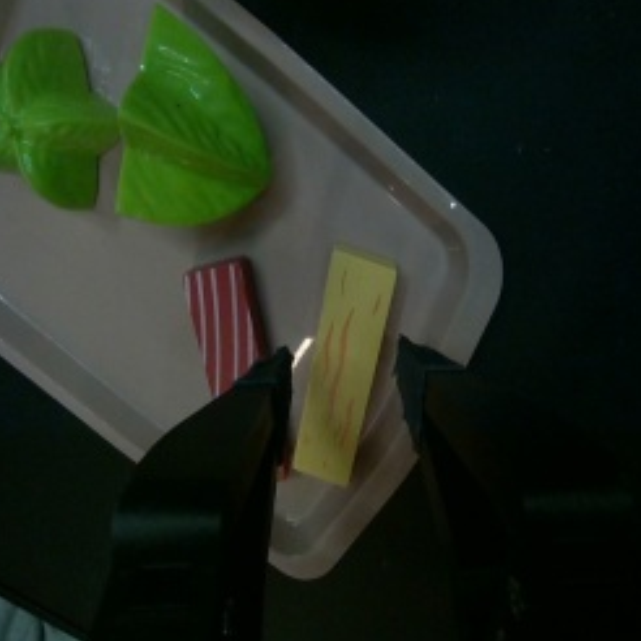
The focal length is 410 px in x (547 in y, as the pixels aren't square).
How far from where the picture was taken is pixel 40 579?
9.03 inches

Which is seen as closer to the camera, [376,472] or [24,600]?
[376,472]

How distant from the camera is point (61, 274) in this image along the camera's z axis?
0.599ft

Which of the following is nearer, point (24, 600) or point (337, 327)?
point (337, 327)

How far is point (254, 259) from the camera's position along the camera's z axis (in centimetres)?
16.8

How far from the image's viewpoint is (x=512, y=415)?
9.1 cm

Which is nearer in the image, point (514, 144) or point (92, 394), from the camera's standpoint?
point (514, 144)

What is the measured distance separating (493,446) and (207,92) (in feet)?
0.376

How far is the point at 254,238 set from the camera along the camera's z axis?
0.546 ft

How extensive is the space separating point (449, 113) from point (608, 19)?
0.180ft

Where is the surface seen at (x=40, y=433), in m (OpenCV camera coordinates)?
(-0.141, 0.043, 0.206)

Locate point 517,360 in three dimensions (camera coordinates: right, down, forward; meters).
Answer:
(0.080, 0.012, 0.165)

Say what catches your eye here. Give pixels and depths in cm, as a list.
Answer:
- egg block (345, 360): 16.3 cm
- red strip (230, 324): 16.6 cm
- pink tray (446, 230): 15.3 cm

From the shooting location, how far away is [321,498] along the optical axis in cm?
19.6

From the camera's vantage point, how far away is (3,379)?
0.663 ft

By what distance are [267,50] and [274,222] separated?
0.154 feet

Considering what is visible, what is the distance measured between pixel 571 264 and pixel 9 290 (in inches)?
9.51

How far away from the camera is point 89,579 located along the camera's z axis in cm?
22.5
